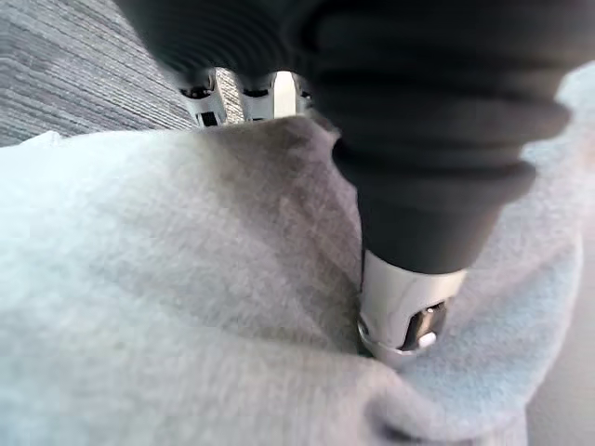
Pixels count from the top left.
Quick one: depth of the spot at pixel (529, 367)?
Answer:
9.1 centimeters
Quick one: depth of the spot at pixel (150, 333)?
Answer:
7.0 centimeters
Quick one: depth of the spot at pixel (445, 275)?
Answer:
7.3 centimeters
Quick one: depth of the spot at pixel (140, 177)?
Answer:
9.1 centimeters
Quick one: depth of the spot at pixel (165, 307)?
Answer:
7.6 centimeters
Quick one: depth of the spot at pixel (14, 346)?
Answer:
5.8 centimeters
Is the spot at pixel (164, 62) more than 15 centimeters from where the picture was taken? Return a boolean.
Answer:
False
